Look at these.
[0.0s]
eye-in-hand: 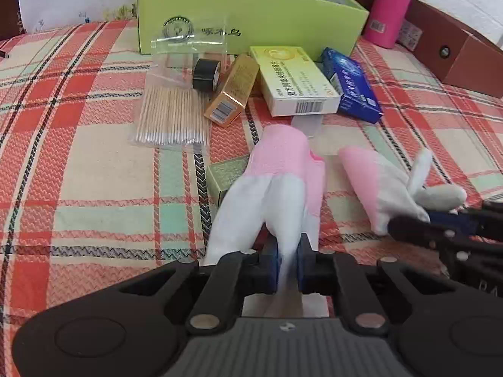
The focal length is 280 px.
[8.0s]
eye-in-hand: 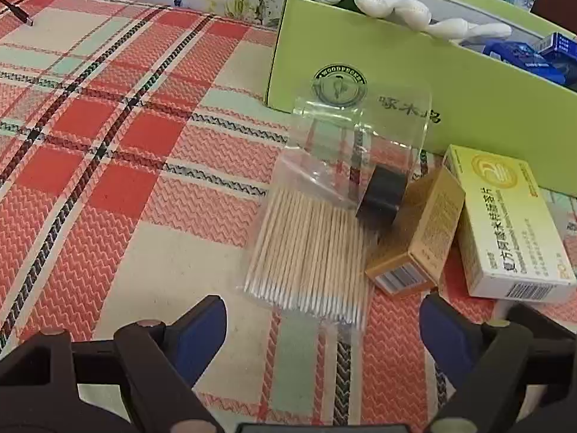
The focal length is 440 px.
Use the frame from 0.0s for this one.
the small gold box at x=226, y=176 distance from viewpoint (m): 0.18
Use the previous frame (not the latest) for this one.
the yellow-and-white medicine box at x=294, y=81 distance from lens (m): 0.26
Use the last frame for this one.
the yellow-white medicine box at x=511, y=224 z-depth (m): 0.25
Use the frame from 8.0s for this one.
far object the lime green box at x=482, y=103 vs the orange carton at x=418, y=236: lime green box
